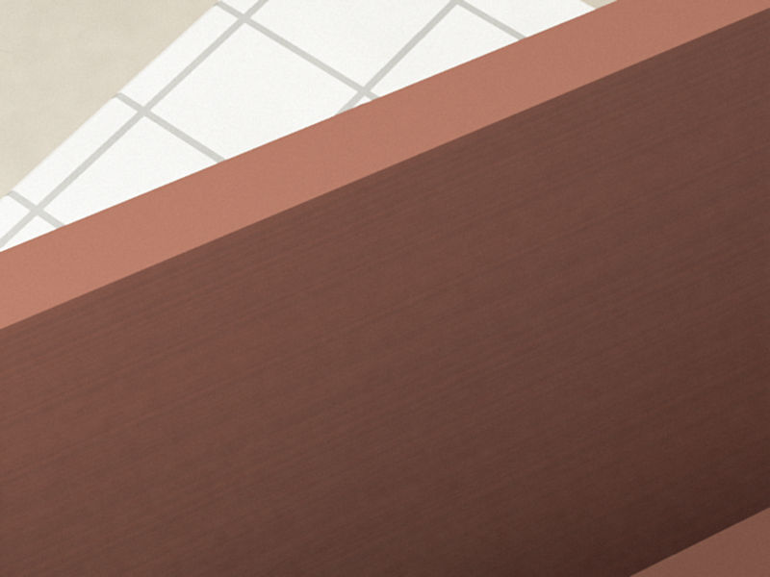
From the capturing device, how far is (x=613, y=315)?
1.424ft

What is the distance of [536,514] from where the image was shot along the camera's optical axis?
0.491 meters

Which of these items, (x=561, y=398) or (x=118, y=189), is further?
(x=118, y=189)

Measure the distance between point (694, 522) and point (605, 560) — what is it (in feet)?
0.089

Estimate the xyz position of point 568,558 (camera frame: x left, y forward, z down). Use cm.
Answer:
(-4.4, 52.2, 6.5)

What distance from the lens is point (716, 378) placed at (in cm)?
48.3

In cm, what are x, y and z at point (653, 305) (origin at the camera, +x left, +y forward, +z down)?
(-5.5, 43.9, 0.3)

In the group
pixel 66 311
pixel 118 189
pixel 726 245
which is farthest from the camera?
pixel 118 189

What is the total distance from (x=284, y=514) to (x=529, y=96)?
112mm

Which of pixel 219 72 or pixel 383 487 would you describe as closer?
pixel 383 487

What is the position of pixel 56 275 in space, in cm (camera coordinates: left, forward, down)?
(5.2, 33.9, -0.2)

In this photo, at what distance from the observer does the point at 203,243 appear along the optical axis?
1.125ft

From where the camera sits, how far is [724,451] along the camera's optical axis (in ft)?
1.702

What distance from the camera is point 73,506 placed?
38.6cm

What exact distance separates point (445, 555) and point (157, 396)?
131 millimetres

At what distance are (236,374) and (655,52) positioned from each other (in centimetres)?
9.2

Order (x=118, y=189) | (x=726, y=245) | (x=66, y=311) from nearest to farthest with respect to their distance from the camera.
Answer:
(x=66, y=311), (x=726, y=245), (x=118, y=189)

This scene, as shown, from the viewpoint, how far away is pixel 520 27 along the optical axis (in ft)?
2.167

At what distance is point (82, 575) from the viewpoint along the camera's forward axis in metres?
0.407

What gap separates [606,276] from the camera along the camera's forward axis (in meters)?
0.420

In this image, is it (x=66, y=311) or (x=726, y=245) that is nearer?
(x=66, y=311)

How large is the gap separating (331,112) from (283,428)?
0.824ft

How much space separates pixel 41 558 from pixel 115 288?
0.076 meters
